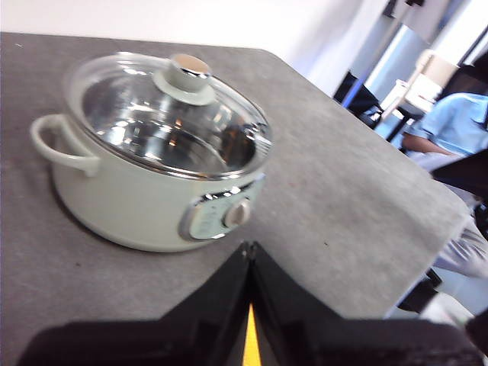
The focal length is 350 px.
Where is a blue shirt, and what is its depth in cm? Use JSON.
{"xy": [450, 129], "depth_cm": 156.5}
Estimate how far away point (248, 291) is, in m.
0.113
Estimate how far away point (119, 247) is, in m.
0.400
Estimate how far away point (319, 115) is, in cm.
92.4
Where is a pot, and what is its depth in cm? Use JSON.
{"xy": [115, 199], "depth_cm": 33.8}
